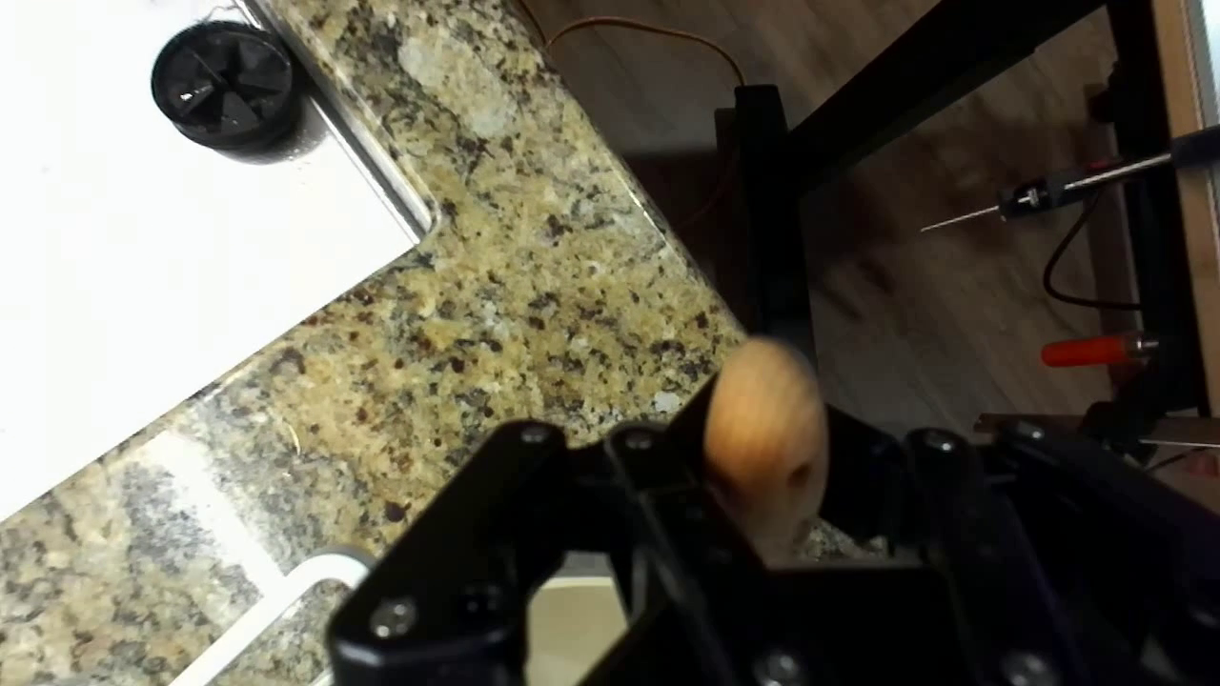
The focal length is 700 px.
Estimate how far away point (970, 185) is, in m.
1.354
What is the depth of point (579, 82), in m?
1.238
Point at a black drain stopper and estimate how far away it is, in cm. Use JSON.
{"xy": [226, 79], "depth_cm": 44.3}
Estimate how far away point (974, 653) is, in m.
0.071
